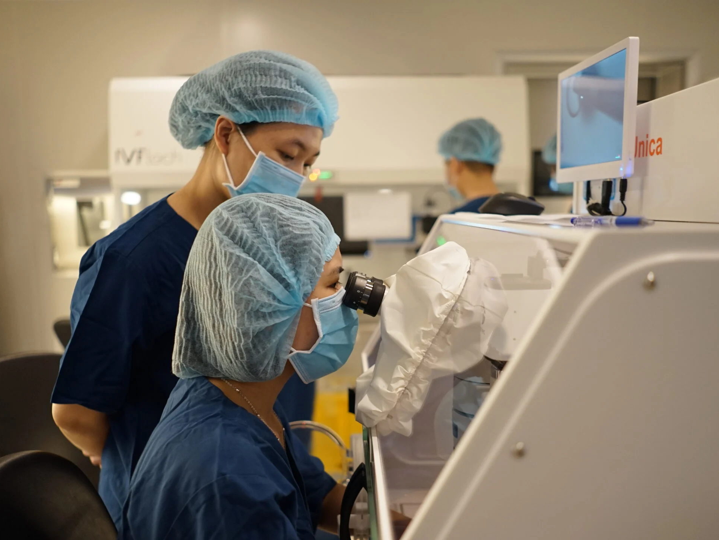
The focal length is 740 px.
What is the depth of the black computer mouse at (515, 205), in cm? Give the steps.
Opposite edges: (479, 208), (544, 208)
Physical size ≈ 10.8 cm
Apparent size = 544 − 479 = 65 px
Distance from the camera = focal length × physical size / apparent size = 740 × 10.8 / 65 = 123.0 cm
